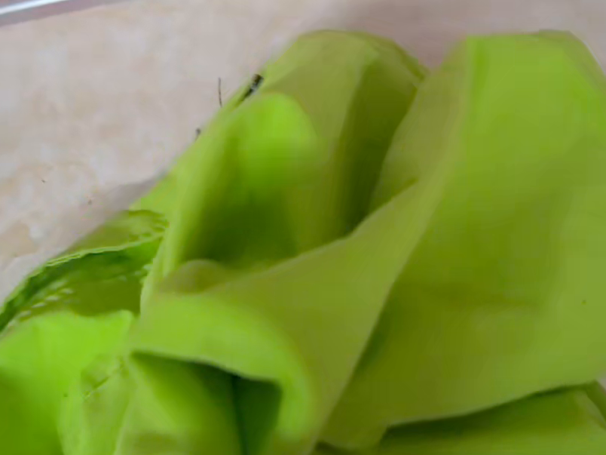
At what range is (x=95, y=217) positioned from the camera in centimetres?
34.5

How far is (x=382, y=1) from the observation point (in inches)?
15.02

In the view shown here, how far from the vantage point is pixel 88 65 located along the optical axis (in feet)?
1.27

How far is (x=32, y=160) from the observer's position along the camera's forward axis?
14.34 inches

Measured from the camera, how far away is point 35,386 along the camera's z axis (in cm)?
21.8

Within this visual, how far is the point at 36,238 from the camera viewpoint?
34.4 cm

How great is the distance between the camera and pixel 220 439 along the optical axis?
7.6 centimetres

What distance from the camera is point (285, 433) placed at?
0.07 meters
